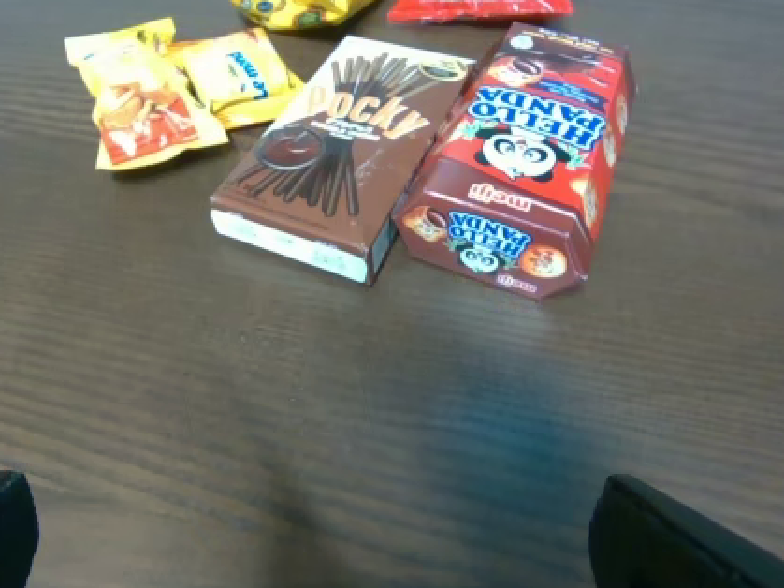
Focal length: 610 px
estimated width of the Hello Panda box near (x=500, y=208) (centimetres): 8
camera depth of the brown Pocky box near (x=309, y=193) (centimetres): 26
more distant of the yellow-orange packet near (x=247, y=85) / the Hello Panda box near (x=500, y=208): yellow-orange packet
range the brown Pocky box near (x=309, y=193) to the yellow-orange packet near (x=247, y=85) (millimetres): 93
